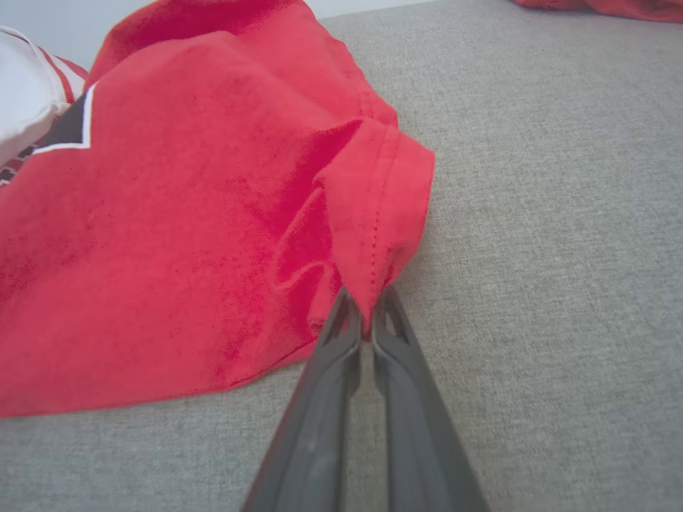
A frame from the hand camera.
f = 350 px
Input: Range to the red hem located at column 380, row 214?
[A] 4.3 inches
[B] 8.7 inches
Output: [A] 4.3 inches
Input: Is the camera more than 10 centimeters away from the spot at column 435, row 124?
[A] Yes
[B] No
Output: [A] Yes
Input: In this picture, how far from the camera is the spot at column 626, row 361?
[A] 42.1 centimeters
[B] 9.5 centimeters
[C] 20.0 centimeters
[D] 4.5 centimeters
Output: [B] 9.5 centimeters
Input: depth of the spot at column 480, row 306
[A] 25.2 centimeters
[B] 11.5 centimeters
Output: [B] 11.5 centimeters
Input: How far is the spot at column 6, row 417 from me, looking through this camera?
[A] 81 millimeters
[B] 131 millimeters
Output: [B] 131 millimeters
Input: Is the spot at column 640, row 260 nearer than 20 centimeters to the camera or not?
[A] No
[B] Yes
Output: [B] Yes
